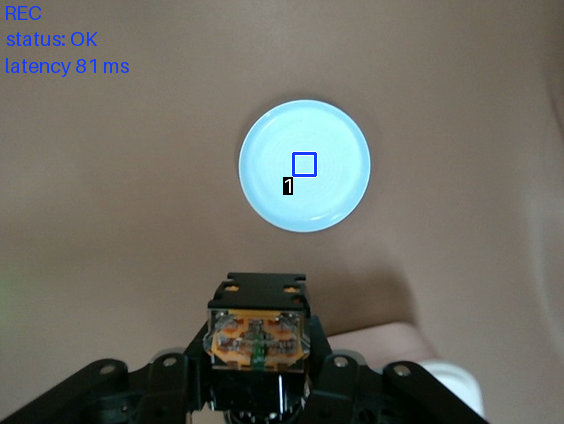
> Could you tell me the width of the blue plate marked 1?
About 7.4 in.
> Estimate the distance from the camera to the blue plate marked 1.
It's 19.5 in away.
